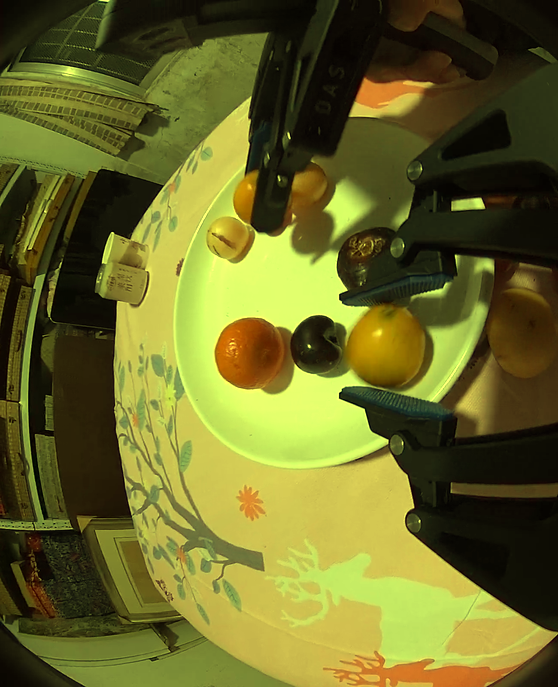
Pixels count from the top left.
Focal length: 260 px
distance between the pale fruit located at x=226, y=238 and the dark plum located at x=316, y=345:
0.133 meters
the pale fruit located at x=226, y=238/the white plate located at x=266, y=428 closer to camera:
the white plate
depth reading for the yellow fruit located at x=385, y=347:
0.099 meters
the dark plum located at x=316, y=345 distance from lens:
0.138 meters
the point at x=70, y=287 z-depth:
0.889 meters
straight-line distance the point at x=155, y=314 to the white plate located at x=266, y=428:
0.293 meters
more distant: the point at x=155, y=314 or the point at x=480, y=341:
the point at x=155, y=314
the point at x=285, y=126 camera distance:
0.071 meters
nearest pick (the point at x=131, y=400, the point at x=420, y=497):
the point at x=420, y=497
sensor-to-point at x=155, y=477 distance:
0.325 meters
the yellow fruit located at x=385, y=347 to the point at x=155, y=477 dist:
0.376 meters
